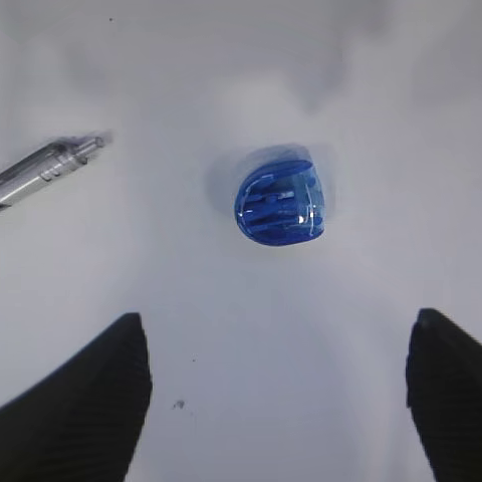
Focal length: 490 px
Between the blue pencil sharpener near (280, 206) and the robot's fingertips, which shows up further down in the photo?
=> the robot's fingertips
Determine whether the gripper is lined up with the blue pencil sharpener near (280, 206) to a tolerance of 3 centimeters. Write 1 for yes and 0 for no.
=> 1
